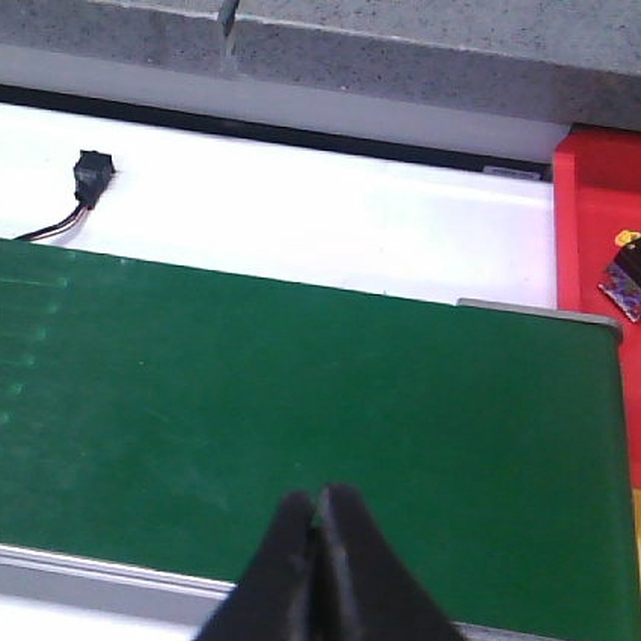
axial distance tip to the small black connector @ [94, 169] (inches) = 15.4
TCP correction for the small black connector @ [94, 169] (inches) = 5.8 left / 0.3 up
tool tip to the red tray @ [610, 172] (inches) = 17.5
